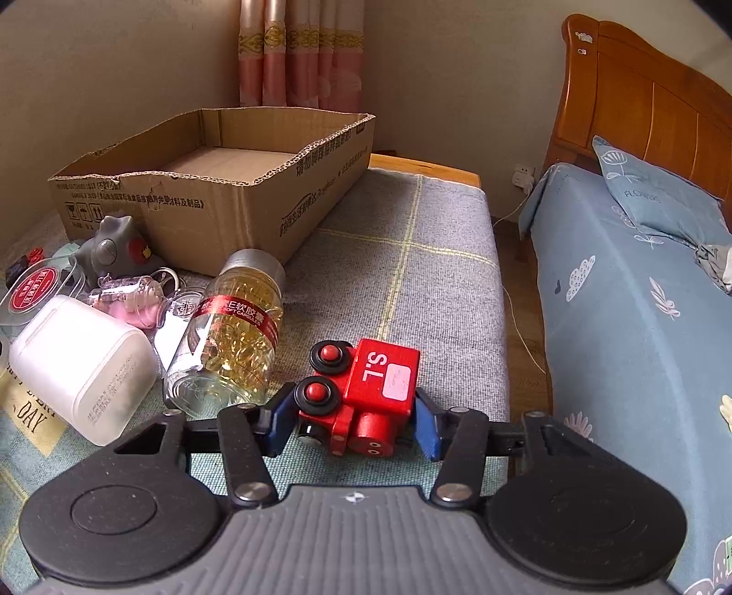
The red toy train — how wide is it in reality? Report lengths in centimeters. A rough figure will do. Number only.
4
Guess how far the cardboard box is from the lens. Report lengths in centimeters. A rough figure will do. Number only.
17
Range to the white bottle located at (92, 366)? Report lengths in centimeters. A rough figure will do. Number only.
12
